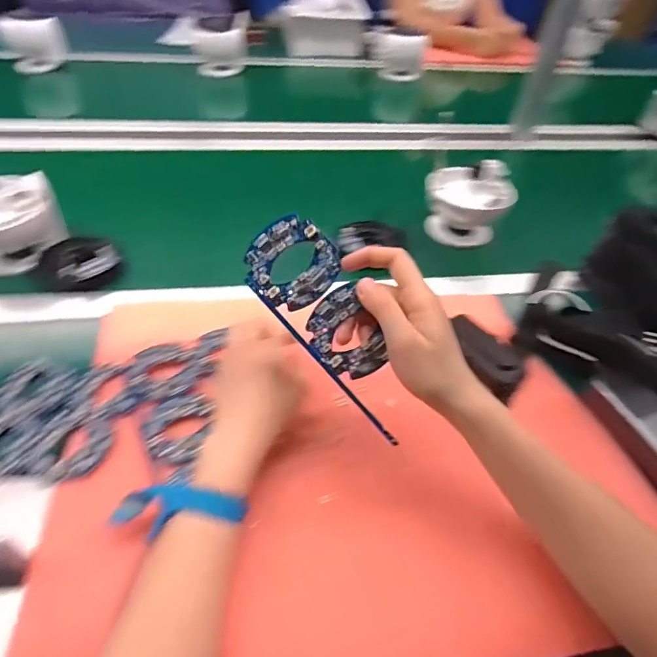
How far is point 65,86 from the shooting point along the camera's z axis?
1138mm

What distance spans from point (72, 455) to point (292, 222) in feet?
0.892

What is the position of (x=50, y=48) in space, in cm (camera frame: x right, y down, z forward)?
(-64.3, -64.9, 103.0)

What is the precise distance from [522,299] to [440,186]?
0.211m

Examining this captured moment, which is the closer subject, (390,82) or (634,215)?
(634,215)

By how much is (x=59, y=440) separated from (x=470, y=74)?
1.263 m

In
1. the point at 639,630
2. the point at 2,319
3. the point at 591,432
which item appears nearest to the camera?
the point at 639,630

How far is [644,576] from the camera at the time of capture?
0.287 meters

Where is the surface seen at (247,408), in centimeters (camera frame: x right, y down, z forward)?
(-6.7, 6.6, 36.8)

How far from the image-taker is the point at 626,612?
0.966ft

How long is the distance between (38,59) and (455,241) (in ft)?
3.478

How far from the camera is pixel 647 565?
0.288 metres

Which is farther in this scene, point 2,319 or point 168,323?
point 2,319

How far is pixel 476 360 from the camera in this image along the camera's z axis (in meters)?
0.479

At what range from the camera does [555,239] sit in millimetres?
1154

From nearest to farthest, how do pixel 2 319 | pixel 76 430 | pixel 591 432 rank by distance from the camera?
pixel 76 430, pixel 591 432, pixel 2 319

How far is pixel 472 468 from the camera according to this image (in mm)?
383

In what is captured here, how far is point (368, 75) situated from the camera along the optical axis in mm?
1364

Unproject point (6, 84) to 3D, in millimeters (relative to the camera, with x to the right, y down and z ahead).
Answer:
(-963, -730, 1333)

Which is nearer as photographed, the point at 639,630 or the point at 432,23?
the point at 639,630

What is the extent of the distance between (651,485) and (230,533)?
14.62 inches

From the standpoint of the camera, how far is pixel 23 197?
1.812 feet

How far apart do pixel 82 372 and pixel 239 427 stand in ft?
0.689
